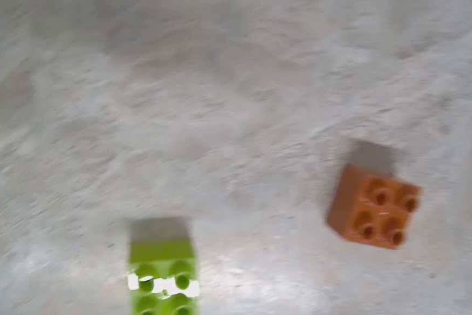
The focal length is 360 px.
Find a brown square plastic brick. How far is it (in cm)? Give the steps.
Pixel: (377, 202)
Opposite edges: (334, 197), (408, 221)
Size in the image = sqrt((408 - 334)**2 + (221 - 197)**2) = 78 px
Physical size ~ 3.5 cm
Depth = focal length * physical size / size in the image = 360 * 3.5 / 78 = 16.2 cm
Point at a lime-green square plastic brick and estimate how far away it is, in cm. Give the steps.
Pixel: (163, 266)
Opposite edges: (128, 286), (198, 278)
Size in the image = sqrt((198 - 128)**2 + (286 - 278)**2) = 70 px
Physical size ~ 3.1 cm
Depth = focal length * physical size / size in the image = 360 * 3.1 / 70 = 15.9 cm
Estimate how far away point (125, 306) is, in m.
0.182
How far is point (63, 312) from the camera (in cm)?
17.7
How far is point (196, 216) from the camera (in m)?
0.174
